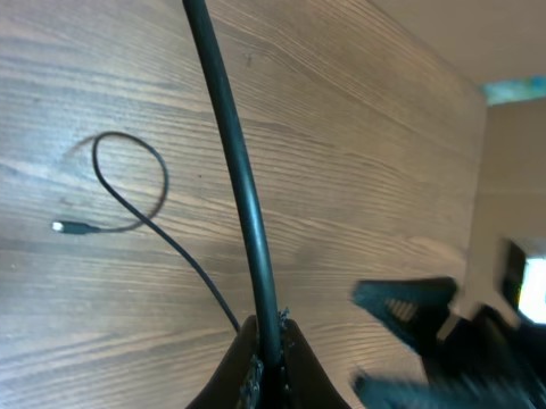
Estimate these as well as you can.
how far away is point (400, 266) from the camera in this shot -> around 28.1 in
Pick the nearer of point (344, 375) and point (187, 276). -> point (187, 276)
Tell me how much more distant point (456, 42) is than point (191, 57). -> around 10.4 in
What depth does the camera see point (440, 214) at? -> around 31.1 in
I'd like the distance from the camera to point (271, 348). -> around 3.0 in
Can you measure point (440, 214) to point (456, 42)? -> around 13.5 in
